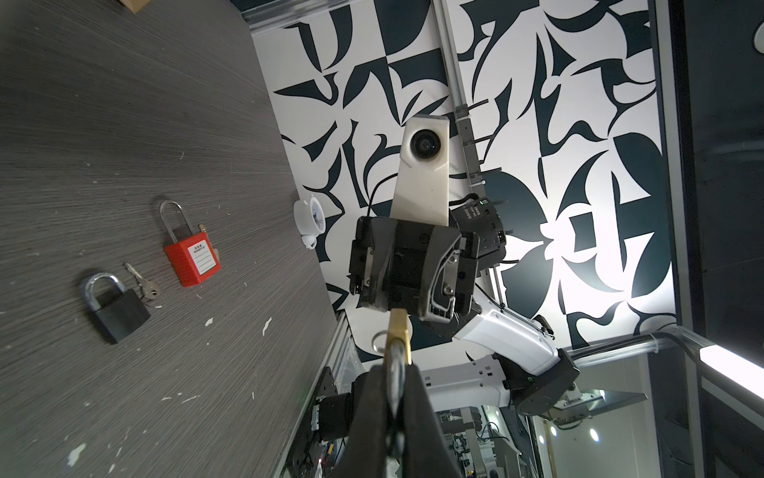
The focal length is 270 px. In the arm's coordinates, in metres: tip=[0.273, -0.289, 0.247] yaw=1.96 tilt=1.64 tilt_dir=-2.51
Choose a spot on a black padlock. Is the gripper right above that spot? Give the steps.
Black padlock: pixel (123, 314)
Where the gripper would land: left of the image
Offset right in the image ~ -0.026 m (as if seen from straight overhead; perspective puts the point's pixel right of the landing spot)
Offset up in the image ~ 0.116 m
Image right, in the arm's axes = (cos(yaw), sin(yaw)) = (cos(1.96), sin(1.96)) = (-0.379, 0.925)
Image up, in the arm's axes = (-sin(yaw), cos(yaw)) = (-0.925, -0.379)
Move = offset right * image right + offset up * image up = -0.026 * (-0.379, 0.925) + 0.116 * (-0.925, -0.379) = (-0.097, -0.068) m
Target = tip + move = (0.273, -0.289) + (-0.097, -0.068) = (0.176, -0.357) m
Length of the move = sqrt((-0.097)**2 + (-0.068)**2) = 0.118 m
Lined up (within 0.02 m)? 0.118 >= 0.02, so no
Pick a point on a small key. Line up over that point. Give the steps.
Small key: pixel (149, 287)
Where the gripper would land: left of the image
Offset right in the image ~ -0.034 m (as if seen from straight overhead; perspective puts the point's pixel right of the landing spot)
Offset up in the image ~ 0.155 m
Image right, in the arm's axes = (cos(yaw), sin(yaw)) = (cos(1.96), sin(1.96)) = (-0.379, 0.925)
Image up, in the arm's axes = (-sin(yaw), cos(yaw)) = (-0.925, -0.379)
Move = offset right * image right + offset up * image up = -0.034 * (-0.379, 0.925) + 0.155 * (-0.925, -0.379) = (-0.130, -0.090) m
Target = tip + move = (0.273, -0.289) + (-0.130, -0.090) = (0.143, -0.379) m
Length of the move = sqrt((-0.130)**2 + (-0.090)**2) = 0.158 m
Lined up before the move (within 0.02 m)? 0.158 >= 0.02, so no
